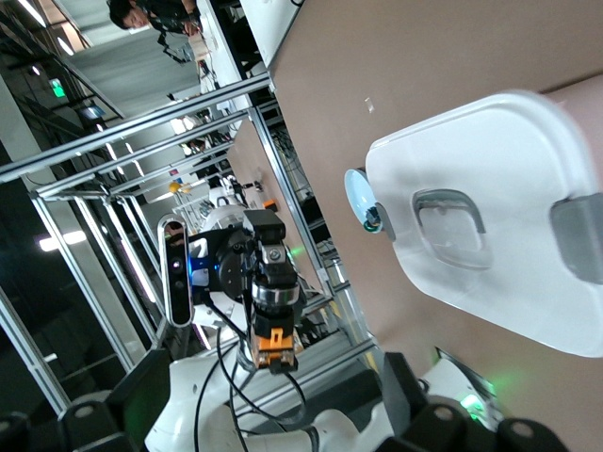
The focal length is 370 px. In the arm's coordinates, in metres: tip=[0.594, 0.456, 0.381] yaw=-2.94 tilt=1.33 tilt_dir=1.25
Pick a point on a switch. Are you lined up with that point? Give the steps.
Switch: at (274, 344)
Where the gripper would land if lowered straight down: right of the picture
Error right in the picture ≈ -0.030 m
Error up in the picture ≈ -0.135 m
Picture right, in the arm's axes = (cos(yaw), sin(yaw)) = (cos(-2.94), sin(-2.94)) = (-0.980, -0.200)
Picture up, in the arm's axes = (-sin(yaw), cos(yaw)) = (0.200, -0.980)
Move = error right * picture right + error up * picture up = -0.030 * (-0.980, -0.200) + (-0.135) * (0.200, -0.980) = (0.002, 0.138) m
New position = tip + move = (0.594, 0.456) + (0.002, 0.138) = (0.596, 0.594) m
Length of the move = sqrt(0.002^2 + 0.138^2) = 0.138 m
Lined up (within 0.02 m)? 0.138 >= 0.02, so no
